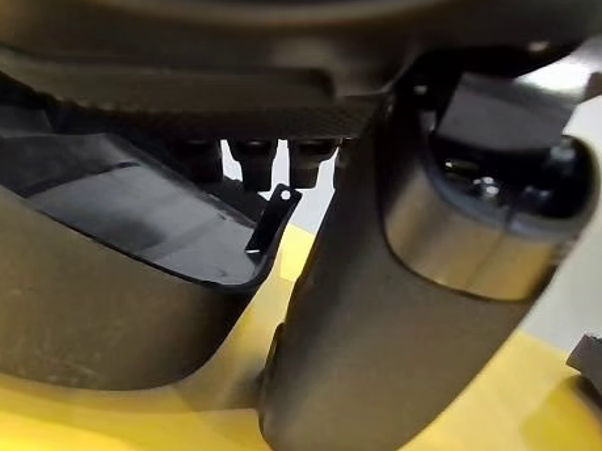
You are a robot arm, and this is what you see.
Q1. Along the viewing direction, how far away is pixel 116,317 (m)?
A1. 0.081 m

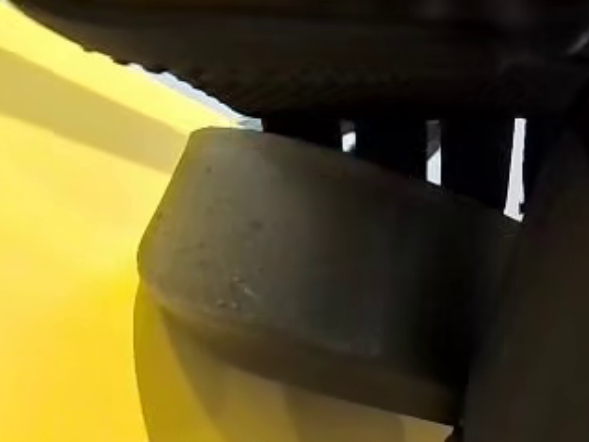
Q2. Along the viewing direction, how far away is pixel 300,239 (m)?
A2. 0.095 m

